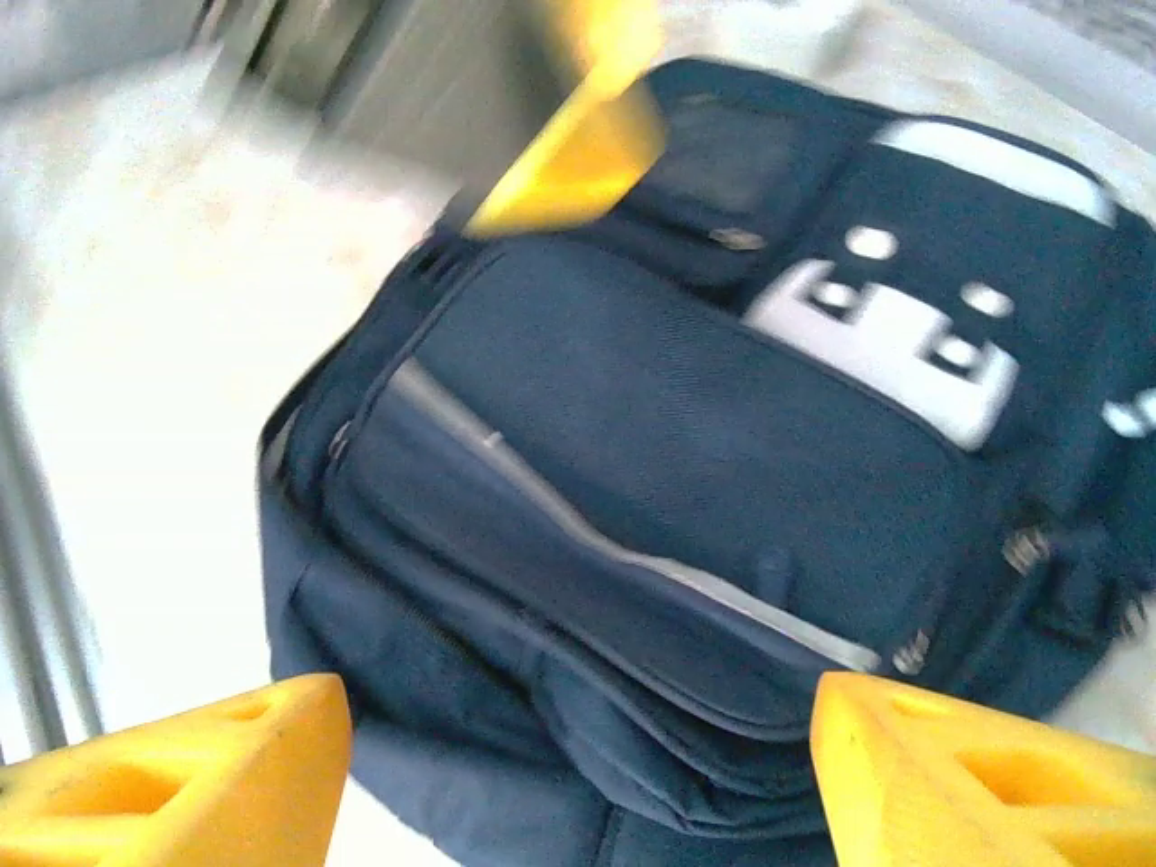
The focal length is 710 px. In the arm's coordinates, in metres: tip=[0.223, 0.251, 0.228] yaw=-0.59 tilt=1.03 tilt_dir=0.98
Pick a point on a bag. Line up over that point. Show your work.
Bag: at (687, 470)
Spot straight below the gripper: (584, 827)
Error right in the image ≈ 0.042 m
Error up in the image ≈ 0.124 m
Image right, in the arm's axes = (cos(yaw), sin(yaw)) = (cos(-0.59), sin(-0.59)) = (0.831, -0.556)
Image up, in the arm's axes = (-sin(yaw), cos(yaw)) = (0.556, 0.831)
Move = error right × image right + error up × image up = 0.042 × (0.831, -0.556) + 0.124 × (0.556, 0.831) = (0.104, 0.080) m
New position = tip + move = (0.223, 0.251) + (0.104, 0.080) = (0.327, 0.331) m
Length of the move = √(0.104² + 0.080²) = 0.131 m
Already lined up (within 0.02 m)? 0.131 ≥ 0.02, so no
